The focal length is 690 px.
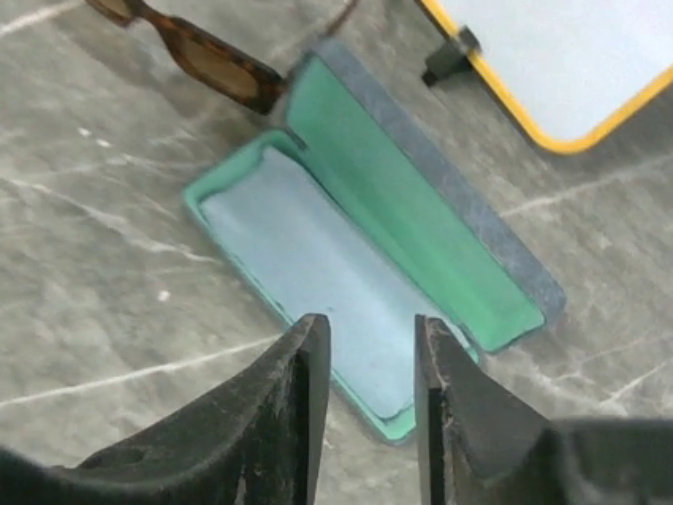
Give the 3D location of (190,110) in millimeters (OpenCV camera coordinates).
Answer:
(-76, -75, 370)

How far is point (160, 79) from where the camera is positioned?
1.222 feet

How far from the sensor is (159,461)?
72mm

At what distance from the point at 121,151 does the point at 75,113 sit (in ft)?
0.099

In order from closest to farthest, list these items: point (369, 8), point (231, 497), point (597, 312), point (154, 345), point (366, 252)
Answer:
point (231, 497) → point (154, 345) → point (366, 252) → point (597, 312) → point (369, 8)

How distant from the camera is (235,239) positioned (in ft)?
1.114

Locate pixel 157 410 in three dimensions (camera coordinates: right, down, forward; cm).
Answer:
(-8.0, 7.1, 31.8)

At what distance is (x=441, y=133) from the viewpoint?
39.8 cm

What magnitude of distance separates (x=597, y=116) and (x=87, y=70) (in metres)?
0.270

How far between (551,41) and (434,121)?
7.9 centimetres

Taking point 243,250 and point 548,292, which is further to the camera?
point 243,250

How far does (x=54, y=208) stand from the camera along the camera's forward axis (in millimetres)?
339

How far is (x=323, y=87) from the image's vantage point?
12.23 inches

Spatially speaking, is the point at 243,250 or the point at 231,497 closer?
the point at 231,497

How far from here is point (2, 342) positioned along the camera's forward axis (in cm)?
31.5

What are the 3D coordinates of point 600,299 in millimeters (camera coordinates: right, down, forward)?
(153, 27, 384)

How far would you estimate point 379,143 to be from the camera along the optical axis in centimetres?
30.1

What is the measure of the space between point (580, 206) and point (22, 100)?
309 mm

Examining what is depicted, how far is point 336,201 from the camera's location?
350 mm

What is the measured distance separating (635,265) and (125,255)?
0.937ft

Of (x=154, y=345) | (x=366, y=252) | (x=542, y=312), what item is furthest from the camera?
(x=366, y=252)

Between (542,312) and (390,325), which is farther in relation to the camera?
(390,325)

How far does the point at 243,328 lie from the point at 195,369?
2.9 cm
